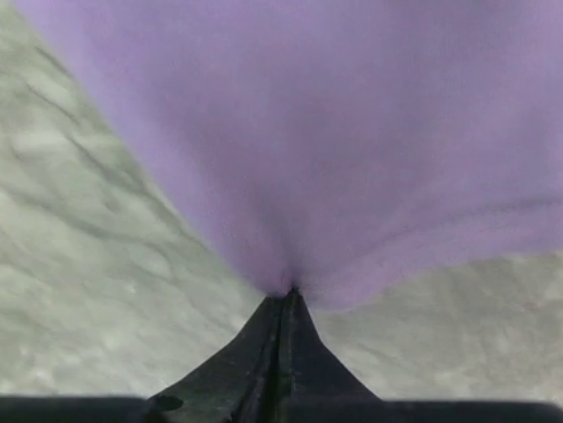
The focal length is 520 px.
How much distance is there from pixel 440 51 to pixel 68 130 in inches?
2.87

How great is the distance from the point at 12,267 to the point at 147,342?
4.9cm

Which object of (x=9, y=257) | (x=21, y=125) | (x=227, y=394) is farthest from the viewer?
(x=9, y=257)

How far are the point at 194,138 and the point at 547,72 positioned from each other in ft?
0.233

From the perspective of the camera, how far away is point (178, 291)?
5.77 inches

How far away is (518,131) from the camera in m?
0.111

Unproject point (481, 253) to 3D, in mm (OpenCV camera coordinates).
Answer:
(55, 12, 141)

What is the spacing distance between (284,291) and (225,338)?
33mm

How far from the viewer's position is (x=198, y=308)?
6.04 inches

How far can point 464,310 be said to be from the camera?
167 millimetres

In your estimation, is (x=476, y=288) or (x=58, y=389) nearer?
(x=476, y=288)

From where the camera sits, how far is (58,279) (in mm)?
139

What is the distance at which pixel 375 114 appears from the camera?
0.346 feet

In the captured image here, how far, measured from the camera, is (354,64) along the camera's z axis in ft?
0.318

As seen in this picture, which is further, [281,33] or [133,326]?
[133,326]

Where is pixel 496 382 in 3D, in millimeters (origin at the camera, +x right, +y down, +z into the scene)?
(90, 72, 212)

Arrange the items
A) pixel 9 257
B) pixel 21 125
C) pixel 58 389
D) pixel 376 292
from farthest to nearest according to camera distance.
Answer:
1. pixel 58 389
2. pixel 376 292
3. pixel 9 257
4. pixel 21 125

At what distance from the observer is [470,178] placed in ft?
0.397

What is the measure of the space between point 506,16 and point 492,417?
0.081 meters

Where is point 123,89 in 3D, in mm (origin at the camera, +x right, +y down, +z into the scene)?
(-29, -22, 98)

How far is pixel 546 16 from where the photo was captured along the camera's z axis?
9.2 centimetres

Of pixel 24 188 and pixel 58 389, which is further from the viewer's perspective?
pixel 58 389

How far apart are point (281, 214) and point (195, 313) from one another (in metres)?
0.049
